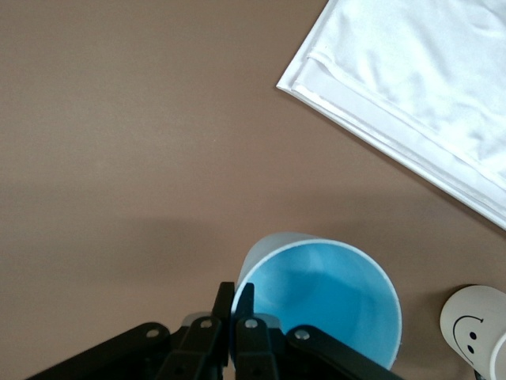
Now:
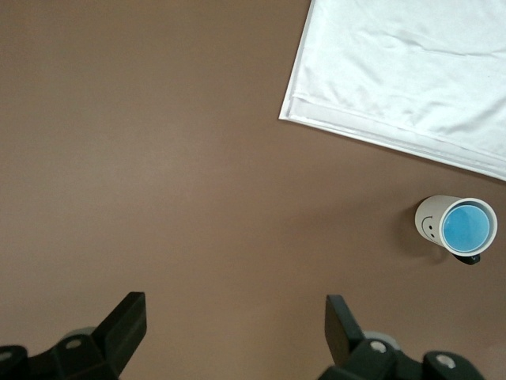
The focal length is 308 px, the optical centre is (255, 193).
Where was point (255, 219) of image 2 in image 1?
[194, 234]
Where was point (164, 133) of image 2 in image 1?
[85, 53]
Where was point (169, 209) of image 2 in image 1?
[61, 178]
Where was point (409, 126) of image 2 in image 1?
[472, 158]
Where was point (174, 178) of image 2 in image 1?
[82, 131]
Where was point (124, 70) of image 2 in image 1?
out of view
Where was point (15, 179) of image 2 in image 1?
out of view
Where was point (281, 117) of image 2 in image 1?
[280, 85]
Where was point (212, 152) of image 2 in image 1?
[155, 107]
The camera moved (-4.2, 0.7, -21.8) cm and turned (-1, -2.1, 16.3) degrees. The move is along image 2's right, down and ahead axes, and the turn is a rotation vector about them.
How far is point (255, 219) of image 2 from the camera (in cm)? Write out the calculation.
In image 1: (194, 234)
Lens distortion: small
Corrected for the turn = (194, 234) rotated by (1, 2.1, -16.3) degrees = (219, 242)
Shift in x = 219 − 255 = -36 px
Pixels from centre = 219 − 255 = -36 px
Depth = (focal length × move right − pixels from centre × move ahead) ÷ shift = (308 × (-4.2) − (-36) × (-21.8)) ÷ (-36) = (-1293.6 − 784.8) ÷ (-36) = -2078.4 ÷ (-36) = 57.7 cm
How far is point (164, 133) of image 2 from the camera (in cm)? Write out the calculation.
In image 1: (85, 53)
Lens distortion: small
Corrected for the turn = (85, 53) rotated by (1, 2.1, -16.3) degrees = (66, 101)
Shift in x = 66 − 164 = -98 px
Pixels from centre = 66 − 255 = -189 px
Depth = (focal length × move right − pixels from centre × move ahead) ÷ shift = (308 × (-4.2) − (-189) × (-21.8)) ÷ (-98) = (-1293.6 − 4120.2) ÷ (-98) = -5413.8 ÷ (-98) = 55.2 cm
